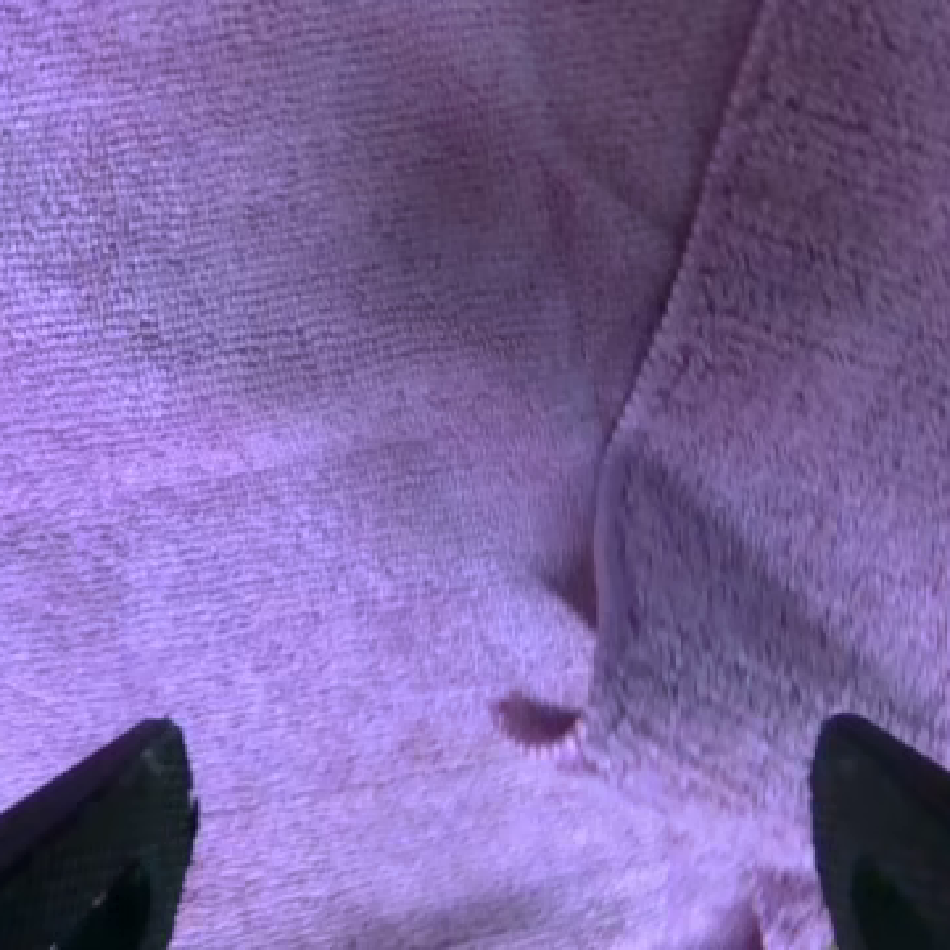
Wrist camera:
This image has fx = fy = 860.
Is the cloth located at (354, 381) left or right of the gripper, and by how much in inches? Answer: left 1.0 inches
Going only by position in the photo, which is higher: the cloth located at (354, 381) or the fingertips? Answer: the cloth located at (354, 381)
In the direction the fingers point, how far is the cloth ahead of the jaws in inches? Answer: 2.9 inches
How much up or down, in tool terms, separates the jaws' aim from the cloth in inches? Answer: up 0.9 inches
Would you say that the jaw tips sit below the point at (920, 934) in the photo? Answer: no
